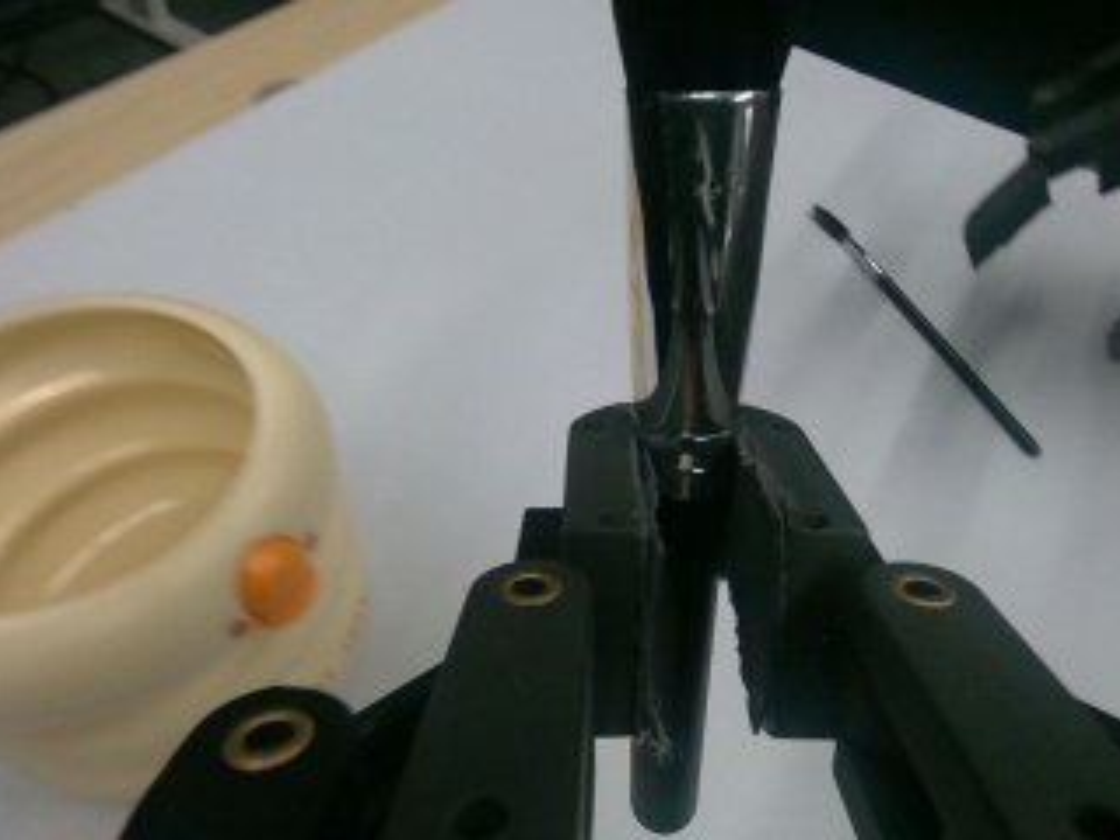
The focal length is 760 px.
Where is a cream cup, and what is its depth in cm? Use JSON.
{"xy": [166, 428], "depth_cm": 22.3}
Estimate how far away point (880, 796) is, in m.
0.066
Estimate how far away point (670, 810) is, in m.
0.128
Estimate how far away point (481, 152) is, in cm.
40.4
